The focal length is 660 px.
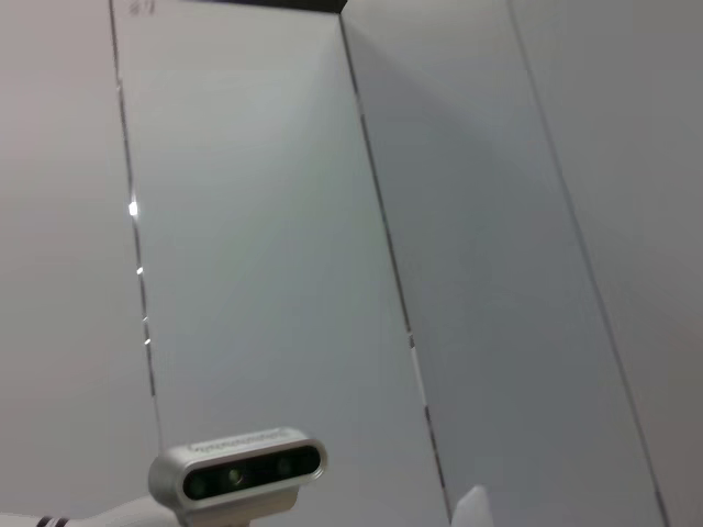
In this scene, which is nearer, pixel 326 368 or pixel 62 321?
pixel 62 321

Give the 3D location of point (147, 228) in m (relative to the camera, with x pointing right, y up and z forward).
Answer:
(-0.308, 0.053, 0.973)

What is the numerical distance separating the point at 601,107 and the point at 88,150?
2.302 feet

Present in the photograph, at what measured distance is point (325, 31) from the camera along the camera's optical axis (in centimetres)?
120.3

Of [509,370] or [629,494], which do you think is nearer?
[629,494]

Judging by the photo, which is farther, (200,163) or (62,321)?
(200,163)

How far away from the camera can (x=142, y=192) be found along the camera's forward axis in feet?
3.235

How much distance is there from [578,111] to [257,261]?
51.8 centimetres

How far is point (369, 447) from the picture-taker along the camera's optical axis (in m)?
0.999

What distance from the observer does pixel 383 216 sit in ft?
3.708

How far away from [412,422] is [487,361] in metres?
0.195

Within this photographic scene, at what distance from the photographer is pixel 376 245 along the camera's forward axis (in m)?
1.109

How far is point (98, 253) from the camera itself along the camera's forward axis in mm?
935

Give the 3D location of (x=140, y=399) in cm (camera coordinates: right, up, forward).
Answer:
(-29.4, -18.0, 89.8)

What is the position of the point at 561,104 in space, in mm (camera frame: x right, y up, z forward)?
(225, 178, 745)

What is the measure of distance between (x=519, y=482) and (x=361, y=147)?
1.974 feet

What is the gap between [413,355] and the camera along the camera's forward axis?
1.071 meters

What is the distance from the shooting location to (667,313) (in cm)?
64.8

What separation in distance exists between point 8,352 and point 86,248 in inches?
6.64

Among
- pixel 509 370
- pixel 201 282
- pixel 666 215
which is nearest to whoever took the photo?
pixel 666 215

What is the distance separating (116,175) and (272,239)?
246 millimetres

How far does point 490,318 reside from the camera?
2.930ft

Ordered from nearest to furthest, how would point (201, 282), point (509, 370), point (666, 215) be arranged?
1. point (666, 215)
2. point (509, 370)
3. point (201, 282)
